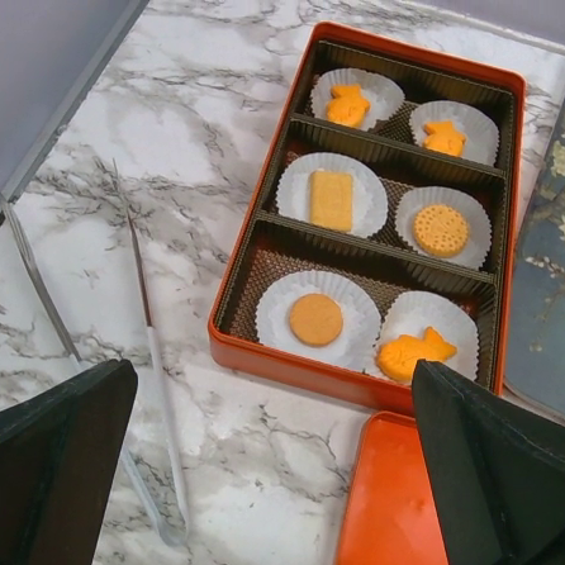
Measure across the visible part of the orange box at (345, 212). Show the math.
Real size ≈ 19.9 cm
Opposite edges: (255, 188), (512, 259)
Size in the image = √((512 − 255)² + (259 − 188)²) = 267 px
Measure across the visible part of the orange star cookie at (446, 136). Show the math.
Real size ≈ 3.8 cm
Opposite edges: (426, 132), (465, 141)
Size in the image = √((465 − 426)² + (141 − 132)²) = 40 px
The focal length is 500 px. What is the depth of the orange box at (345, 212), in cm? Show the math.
Distance = focal length × real size / size in the image = 500 × 19.9 / 267 = 37.3 cm
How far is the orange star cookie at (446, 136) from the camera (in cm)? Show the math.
Distance = focal length × real size / size in the image = 500 × 3.8 / 40 = 47.5 cm
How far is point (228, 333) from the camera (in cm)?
36.8
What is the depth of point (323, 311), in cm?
38.6
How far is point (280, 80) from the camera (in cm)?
49.2
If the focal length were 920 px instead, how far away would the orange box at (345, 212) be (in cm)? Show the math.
Distance = focal length × real size / size in the image = 920 × 19.9 / 267 = 68.6 cm
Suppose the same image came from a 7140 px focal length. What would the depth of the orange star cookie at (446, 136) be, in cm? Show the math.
Distance = focal length × real size / size in the image = 7140 × 3.8 / 40 = 678.3 cm
